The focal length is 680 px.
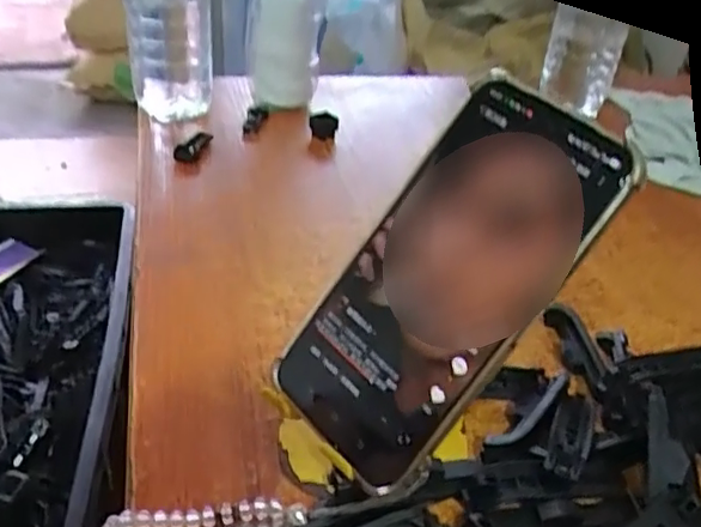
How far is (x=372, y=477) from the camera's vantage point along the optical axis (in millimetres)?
277

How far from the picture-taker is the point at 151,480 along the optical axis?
1.016 ft

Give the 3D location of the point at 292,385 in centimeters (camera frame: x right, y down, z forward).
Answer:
(-2.7, 5.6, 31.4)

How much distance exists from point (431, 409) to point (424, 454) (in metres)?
0.018

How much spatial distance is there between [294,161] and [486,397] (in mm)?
328

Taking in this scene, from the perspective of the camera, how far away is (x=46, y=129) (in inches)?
77.06

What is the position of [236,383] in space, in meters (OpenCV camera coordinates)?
(-0.060, 0.064, 0.362)

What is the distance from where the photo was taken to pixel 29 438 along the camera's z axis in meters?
0.730

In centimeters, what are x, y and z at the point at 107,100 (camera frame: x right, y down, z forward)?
(-77.3, -51.9, 217.6)

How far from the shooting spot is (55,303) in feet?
3.010

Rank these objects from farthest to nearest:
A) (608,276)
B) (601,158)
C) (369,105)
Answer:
1. (369,105)
2. (608,276)
3. (601,158)

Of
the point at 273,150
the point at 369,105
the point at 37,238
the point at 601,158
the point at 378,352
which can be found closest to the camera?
the point at 601,158

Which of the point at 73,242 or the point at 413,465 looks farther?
the point at 73,242

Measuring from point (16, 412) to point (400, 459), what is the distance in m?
0.628

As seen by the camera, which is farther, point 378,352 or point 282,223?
point 282,223

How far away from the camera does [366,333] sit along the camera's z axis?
0.295 meters

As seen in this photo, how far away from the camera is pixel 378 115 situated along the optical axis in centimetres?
74.7

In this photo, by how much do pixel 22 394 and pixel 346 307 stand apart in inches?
24.59

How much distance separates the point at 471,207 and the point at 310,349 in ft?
0.310

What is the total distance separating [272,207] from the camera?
25.01 inches

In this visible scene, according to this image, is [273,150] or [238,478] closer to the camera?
[238,478]

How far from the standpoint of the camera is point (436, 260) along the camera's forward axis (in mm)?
287

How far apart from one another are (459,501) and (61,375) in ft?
2.064
